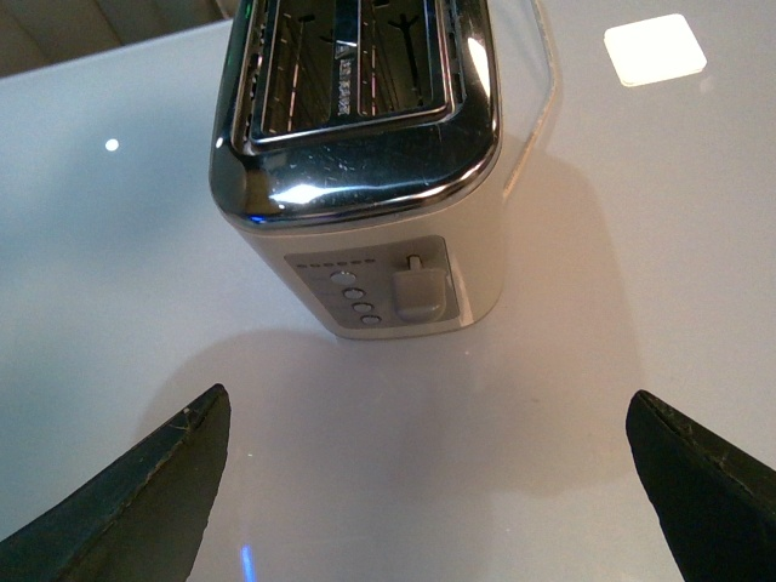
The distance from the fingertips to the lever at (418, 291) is 15.6cm.
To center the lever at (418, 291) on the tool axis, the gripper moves 0.8cm to the right and 5.5cm down.
